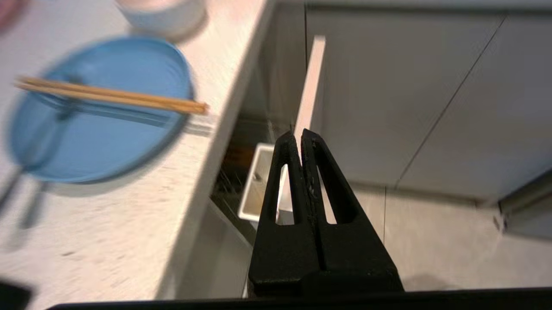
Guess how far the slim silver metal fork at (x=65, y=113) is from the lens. ~33.9 cm
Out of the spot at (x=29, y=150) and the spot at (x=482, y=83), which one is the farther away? the spot at (x=482, y=83)
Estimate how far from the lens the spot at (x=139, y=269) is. ~24.1 cm
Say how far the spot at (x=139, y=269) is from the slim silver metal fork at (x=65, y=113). ~23.0 cm
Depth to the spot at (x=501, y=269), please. ~91.0 cm
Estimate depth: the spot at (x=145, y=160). ~30.1 cm
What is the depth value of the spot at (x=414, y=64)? ~54.4 cm
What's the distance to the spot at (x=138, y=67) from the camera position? ~35.9 cm
